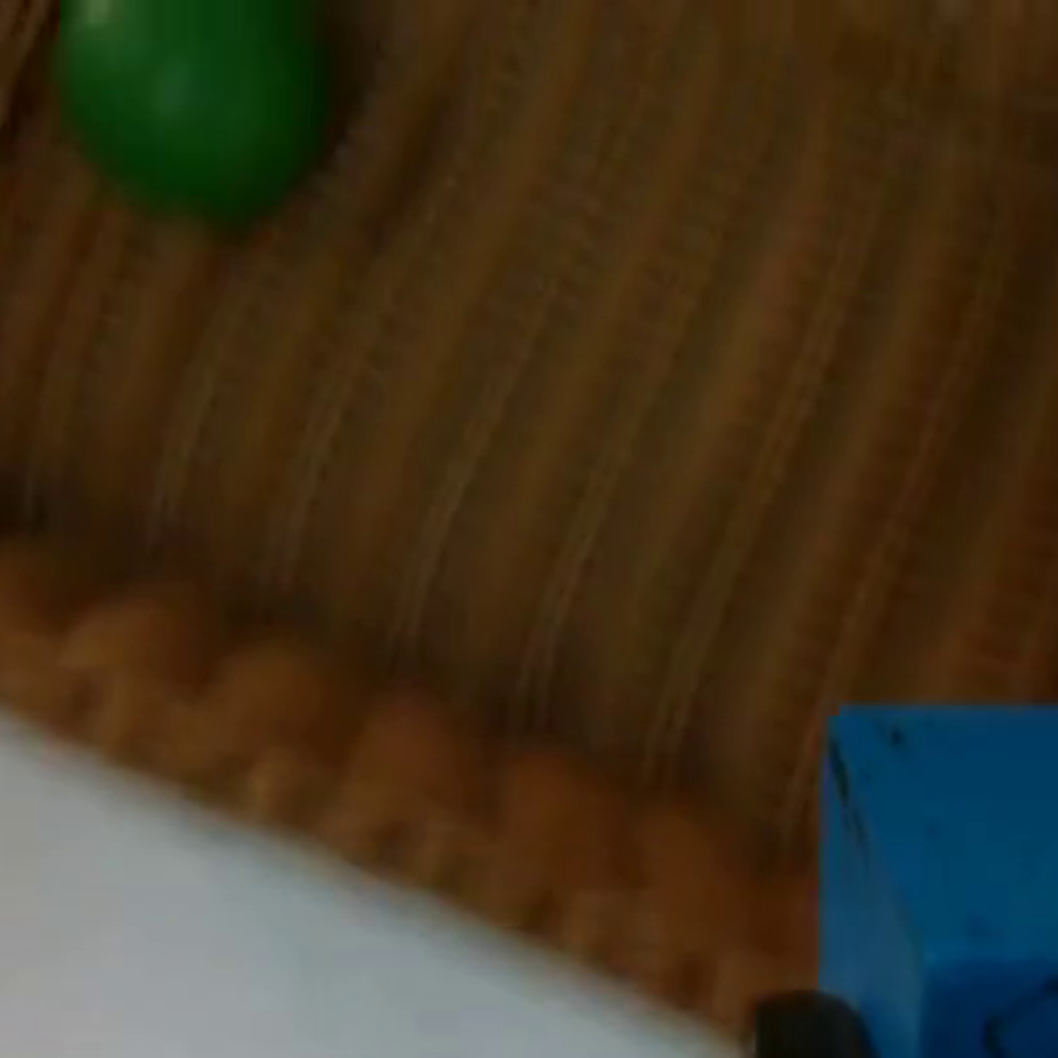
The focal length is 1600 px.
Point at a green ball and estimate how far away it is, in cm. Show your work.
Position in the image: (198, 98)
Endpoints: (64, 113), (327, 113)
Size in pixels = 327 − 64 = 263 px
True size ≈ 4.2 cm
Depth = focal length × true size ÷ size in pixels = 1600 × 4.2 ÷ 263 = 25.6 cm
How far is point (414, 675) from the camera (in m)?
0.284
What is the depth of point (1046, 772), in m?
0.115
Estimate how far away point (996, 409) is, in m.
0.282
